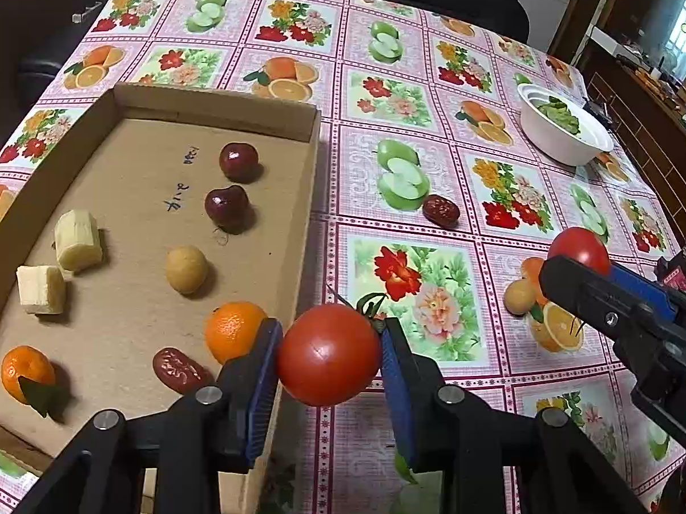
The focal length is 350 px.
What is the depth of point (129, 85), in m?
0.265
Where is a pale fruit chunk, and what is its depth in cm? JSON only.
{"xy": [78, 248], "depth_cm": 17.7}
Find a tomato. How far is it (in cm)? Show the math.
Pixel: (329, 356)
Edge pixels: (290, 327), (367, 386)
Span in the image = √((367 − 290)² + (386 − 327)²) = 97 px
Actual span ≈ 3.0 cm
Distance from the camera = focal length × actual span / span in the image = 350 × 3.0 / 97 = 10.8 cm
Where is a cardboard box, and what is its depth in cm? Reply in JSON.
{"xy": [141, 142], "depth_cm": 27.3}
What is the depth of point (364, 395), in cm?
18.8
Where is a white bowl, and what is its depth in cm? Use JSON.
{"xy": [567, 148], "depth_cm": 33.5}
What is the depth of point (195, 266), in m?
0.191
